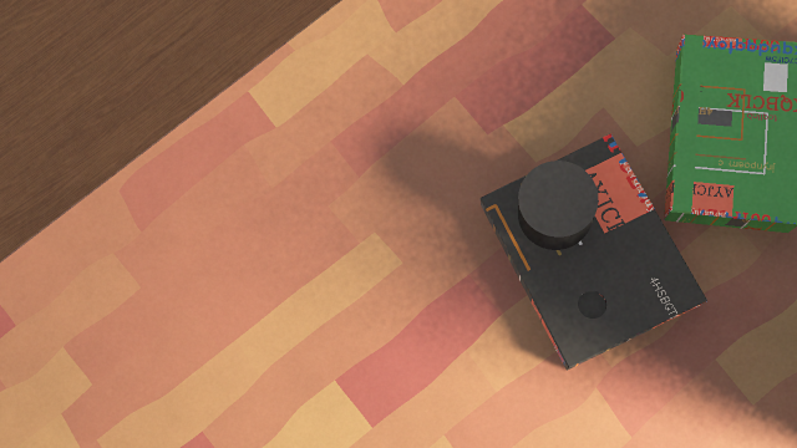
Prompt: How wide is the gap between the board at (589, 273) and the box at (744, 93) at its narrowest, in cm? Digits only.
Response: 0.5

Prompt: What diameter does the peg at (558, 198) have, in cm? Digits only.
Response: 3.4

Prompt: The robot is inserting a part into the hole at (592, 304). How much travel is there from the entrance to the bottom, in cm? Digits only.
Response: 0.3

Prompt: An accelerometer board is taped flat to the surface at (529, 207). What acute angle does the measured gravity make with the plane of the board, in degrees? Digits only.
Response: 90

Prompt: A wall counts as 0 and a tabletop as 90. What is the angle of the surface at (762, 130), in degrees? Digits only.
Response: 90

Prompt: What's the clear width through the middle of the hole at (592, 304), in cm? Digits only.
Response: 1.3

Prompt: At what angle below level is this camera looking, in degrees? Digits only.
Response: 75

